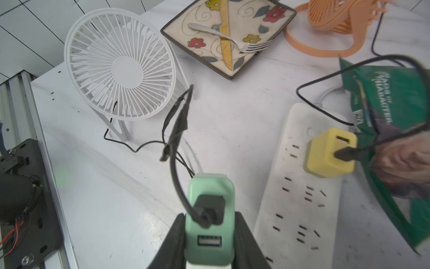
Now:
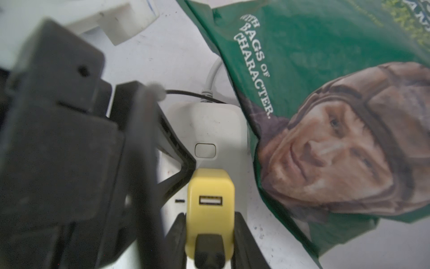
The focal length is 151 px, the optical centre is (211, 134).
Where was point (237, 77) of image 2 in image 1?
moved
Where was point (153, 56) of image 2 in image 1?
[271, 102]
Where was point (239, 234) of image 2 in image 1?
on the gripper
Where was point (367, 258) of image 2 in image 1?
out of view
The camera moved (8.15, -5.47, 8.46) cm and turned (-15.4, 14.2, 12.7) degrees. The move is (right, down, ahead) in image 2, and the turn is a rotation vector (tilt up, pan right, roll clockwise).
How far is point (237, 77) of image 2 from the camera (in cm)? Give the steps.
In image 1: it moved, so can't triangulate
Depth ≈ 8.8 cm
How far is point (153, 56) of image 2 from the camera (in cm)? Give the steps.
In image 1: (271, 102)
Lens distortion: small, but non-square pixels can throw off triangulation
Depth ≈ 16.4 cm
